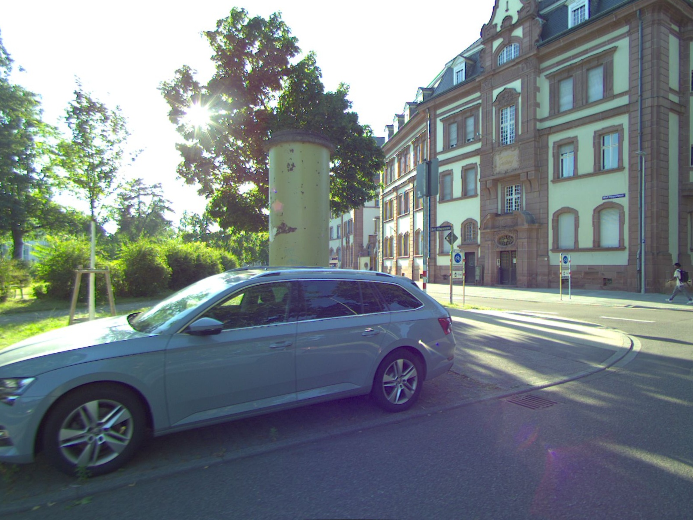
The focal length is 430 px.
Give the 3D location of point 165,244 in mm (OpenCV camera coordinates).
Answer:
(-9486, -785, 22433)

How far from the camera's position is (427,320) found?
15.9 feet

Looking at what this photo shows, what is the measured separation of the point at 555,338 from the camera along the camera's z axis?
8.70 metres

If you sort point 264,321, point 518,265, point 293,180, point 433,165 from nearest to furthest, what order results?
point 264,321
point 433,165
point 293,180
point 518,265

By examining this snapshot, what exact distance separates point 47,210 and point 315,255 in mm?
55113

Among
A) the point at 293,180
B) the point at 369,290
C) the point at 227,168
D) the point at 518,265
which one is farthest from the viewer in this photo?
the point at 518,265

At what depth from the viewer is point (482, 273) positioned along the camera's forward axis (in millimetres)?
31264

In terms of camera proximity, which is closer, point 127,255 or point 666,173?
point 127,255

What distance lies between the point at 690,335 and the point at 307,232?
28.0 ft

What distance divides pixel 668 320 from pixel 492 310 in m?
4.69

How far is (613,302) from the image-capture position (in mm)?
17829

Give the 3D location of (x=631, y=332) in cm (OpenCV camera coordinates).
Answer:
(651, 159, 962)

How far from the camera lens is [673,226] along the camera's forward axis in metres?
24.0

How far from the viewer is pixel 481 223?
3122 cm

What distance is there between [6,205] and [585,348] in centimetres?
5843

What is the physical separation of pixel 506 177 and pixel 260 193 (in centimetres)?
1950

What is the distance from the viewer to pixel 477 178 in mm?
32327

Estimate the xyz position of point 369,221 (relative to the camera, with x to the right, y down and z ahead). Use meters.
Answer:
(3.75, -5.98, 69.34)

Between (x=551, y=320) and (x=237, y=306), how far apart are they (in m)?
9.15

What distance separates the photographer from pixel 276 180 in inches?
366

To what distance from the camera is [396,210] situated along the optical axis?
47411mm

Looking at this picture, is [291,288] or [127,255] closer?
[291,288]

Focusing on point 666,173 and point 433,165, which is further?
point 666,173
